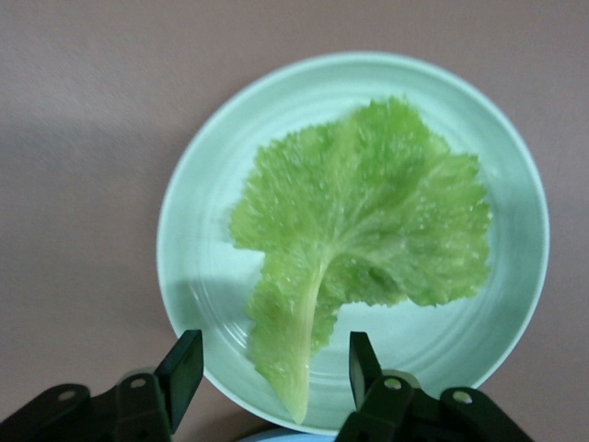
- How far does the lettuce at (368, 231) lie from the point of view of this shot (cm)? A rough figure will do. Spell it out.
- Eighteen centimetres
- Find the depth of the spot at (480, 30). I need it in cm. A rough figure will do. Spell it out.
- Nineteen centimetres
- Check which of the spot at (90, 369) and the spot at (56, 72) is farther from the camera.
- The spot at (90, 369)
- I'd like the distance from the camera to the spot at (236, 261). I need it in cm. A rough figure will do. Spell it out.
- Twenty centimetres
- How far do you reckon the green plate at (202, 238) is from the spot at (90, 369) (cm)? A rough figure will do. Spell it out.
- Eleven centimetres
